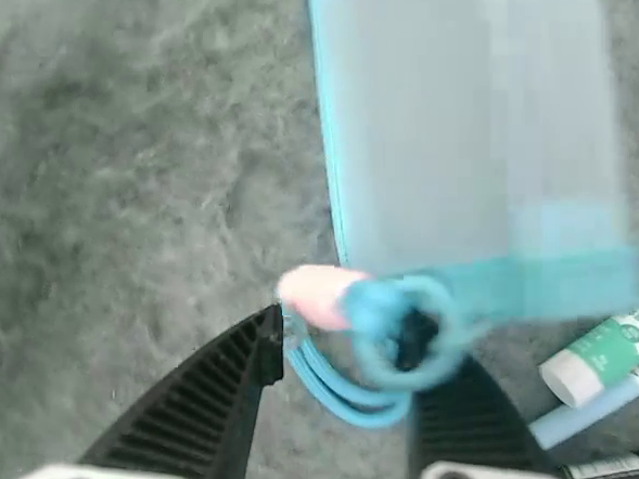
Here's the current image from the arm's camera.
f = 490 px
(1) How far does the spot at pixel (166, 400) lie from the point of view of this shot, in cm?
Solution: around 9.2 cm
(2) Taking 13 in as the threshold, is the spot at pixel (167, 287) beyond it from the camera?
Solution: nope
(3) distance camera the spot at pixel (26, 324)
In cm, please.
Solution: around 18.8 cm
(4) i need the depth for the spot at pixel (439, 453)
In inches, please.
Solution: around 3.2 in
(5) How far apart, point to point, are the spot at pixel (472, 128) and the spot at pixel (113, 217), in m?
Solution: around 0.149 m
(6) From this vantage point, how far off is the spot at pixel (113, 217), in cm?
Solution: around 19.2 cm
